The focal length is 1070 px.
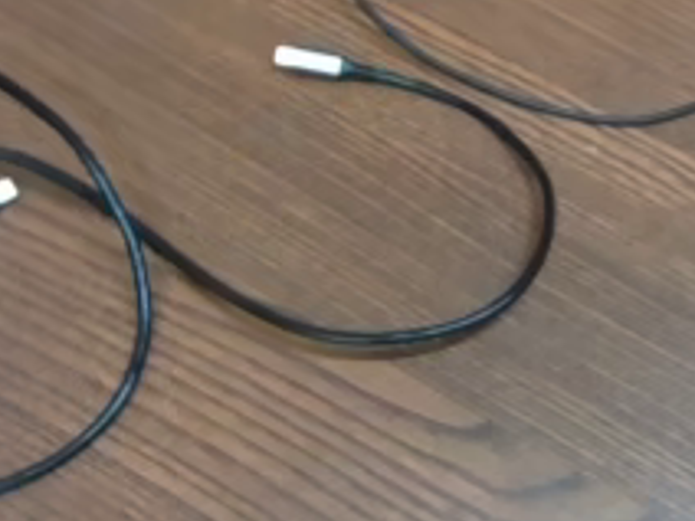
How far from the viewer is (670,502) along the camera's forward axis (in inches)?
15.04

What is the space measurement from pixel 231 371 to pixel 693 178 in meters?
0.21

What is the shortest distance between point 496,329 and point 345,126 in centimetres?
11.6

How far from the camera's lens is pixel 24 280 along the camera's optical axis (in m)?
0.43

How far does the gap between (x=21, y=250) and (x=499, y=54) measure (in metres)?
0.22

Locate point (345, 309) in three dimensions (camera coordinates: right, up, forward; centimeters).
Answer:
(0.1, -1.9, 42.5)

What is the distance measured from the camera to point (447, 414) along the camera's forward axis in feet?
1.32

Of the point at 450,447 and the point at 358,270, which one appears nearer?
the point at 450,447

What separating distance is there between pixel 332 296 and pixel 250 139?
0.08 m

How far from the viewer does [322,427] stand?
400 mm

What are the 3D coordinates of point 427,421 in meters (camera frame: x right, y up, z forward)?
(0.031, -0.060, 0.401)

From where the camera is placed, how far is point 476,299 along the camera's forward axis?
0.43 metres

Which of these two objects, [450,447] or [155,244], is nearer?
[450,447]

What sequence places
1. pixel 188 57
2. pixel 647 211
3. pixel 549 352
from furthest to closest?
1. pixel 188 57
2. pixel 647 211
3. pixel 549 352

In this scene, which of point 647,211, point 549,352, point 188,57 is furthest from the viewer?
point 188,57

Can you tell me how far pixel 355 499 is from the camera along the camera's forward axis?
386 millimetres

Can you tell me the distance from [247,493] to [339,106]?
0.575 feet

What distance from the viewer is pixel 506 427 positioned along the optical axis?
39.9 centimetres

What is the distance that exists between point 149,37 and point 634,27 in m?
0.22

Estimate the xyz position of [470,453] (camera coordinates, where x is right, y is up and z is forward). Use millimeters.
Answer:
(46, -71, 394)

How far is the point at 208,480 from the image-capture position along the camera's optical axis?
1.283 ft

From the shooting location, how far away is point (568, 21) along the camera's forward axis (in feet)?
1.66

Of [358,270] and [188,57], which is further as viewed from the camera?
[188,57]
